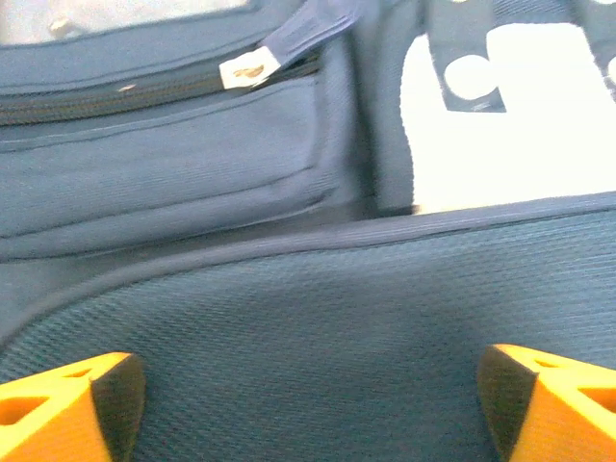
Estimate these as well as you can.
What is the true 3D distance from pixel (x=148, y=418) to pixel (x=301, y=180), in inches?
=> Approximately 3.5 in.
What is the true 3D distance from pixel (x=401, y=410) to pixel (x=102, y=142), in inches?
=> Approximately 5.4 in.
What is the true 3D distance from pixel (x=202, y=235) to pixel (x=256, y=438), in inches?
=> Approximately 3.1 in.
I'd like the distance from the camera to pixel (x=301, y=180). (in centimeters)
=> 13.9 cm.
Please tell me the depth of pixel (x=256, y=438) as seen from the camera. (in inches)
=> The depth is 3.7 in.
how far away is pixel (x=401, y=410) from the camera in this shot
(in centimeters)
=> That's 9.5 cm.
